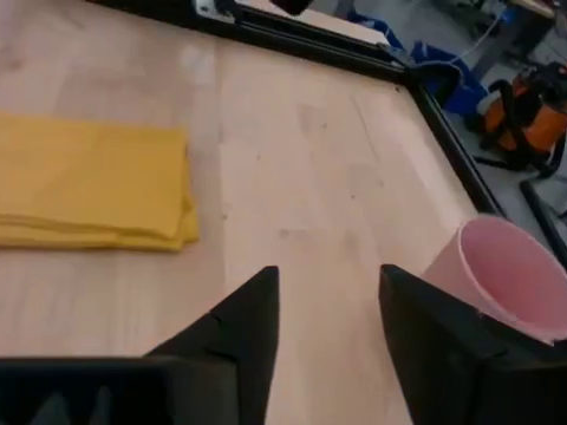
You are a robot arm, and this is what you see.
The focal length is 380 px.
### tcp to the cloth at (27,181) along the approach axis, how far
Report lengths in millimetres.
153

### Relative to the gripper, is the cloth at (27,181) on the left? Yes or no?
yes

